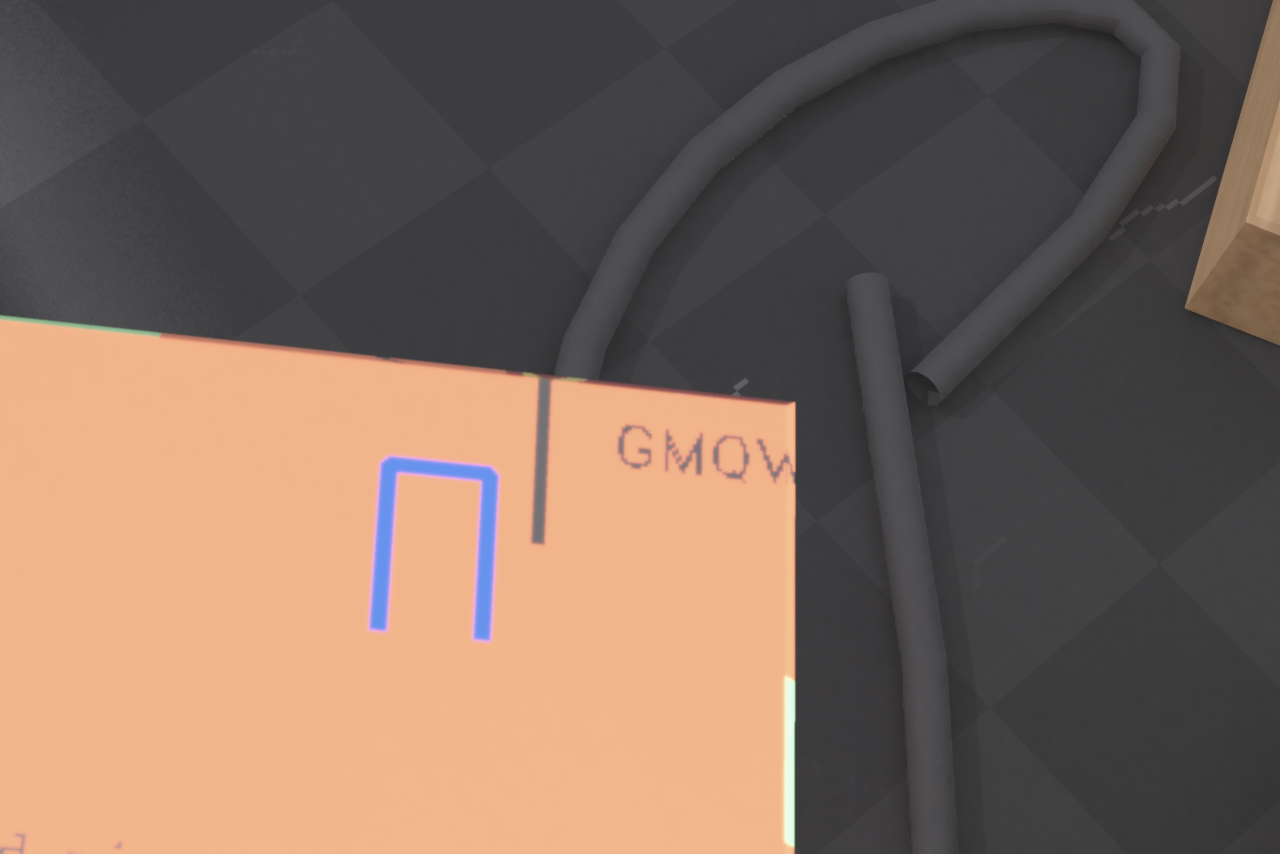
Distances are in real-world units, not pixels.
**Question:** I'd like to know the distance between the spot at pixel (537, 165) and the spot at pixel (856, 69).
**Answer:** Roughly 5.0 cm in a straight line.

**Question:** How much distance separates the camera from the spot at pixel (549, 524)?
**Answer:** Roughly 21.6 cm.

**Question:** Please report the distance between the lens and the spot at pixel (187, 331).
**Answer:** About 42.2 cm from the camera.

**Question:** How far does the camera sit from the spot at pixel (537, 165)?
**Answer:** The spot at pixel (537, 165) sits about 44.4 cm away.

**Question:** I'd like to know which is nearer the camera: the spot at pixel (327, 741) or the spot at pixel (856, 69).
**Answer:** It's the spot at pixel (327, 741).

**Question:** Where along the depth axis is the spot at pixel (641, 625), counting from the camera?
**Answer:** It's about 21.4 cm away.

**Question:** Estimate the distance from the camera to the spot at pixel (755, 88).
**Answer:** Approximately 45.2 cm.

**Question:** Please estimate how far the spot at pixel (327, 741) lies from the spot at pixel (549, 524).
**Answer:** Around 2.2 cm, point to point.

